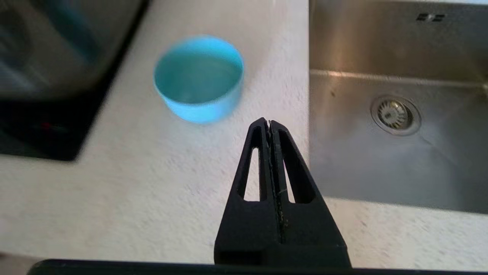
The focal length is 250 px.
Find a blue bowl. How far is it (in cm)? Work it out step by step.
Pixel: (199, 69)
Edges: (192, 121), (202, 36)
Size in the image = √((202 − 192)² + (121 − 36)²) = 86 px
Physical size ≈ 11.4 cm
Distance = focal length × physical size / size in the image = 250 × 11.4 / 86 = 33.1 cm
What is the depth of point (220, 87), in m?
0.338
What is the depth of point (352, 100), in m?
0.492
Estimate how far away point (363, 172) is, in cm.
42.3
